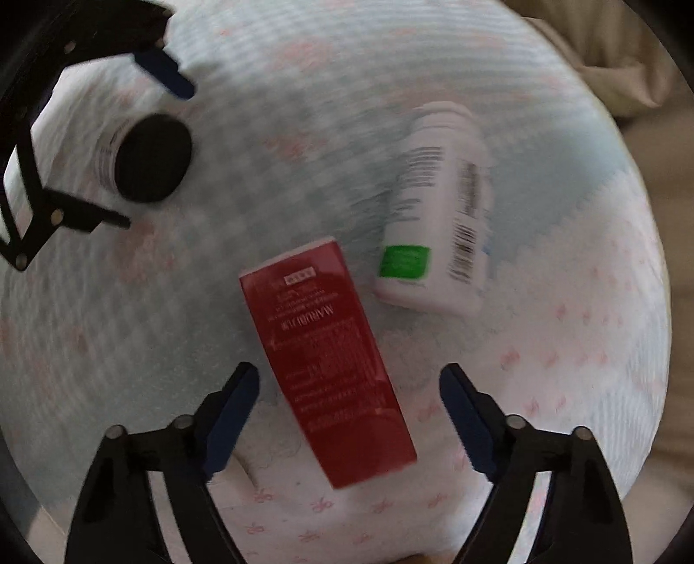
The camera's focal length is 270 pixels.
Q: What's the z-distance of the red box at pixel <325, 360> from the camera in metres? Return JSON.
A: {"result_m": 0.099}
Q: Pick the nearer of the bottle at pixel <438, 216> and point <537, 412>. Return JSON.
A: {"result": "bottle at pixel <438, 216>"}
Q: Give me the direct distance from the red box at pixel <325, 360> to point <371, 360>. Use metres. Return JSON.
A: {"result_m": 0.018}
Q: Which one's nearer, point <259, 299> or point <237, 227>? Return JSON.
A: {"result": "point <259, 299>"}
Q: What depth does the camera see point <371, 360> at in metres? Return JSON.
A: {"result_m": 0.101}
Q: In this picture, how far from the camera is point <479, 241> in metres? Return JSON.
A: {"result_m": 0.102}
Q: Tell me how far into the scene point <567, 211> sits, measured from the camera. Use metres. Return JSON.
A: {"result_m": 0.149}
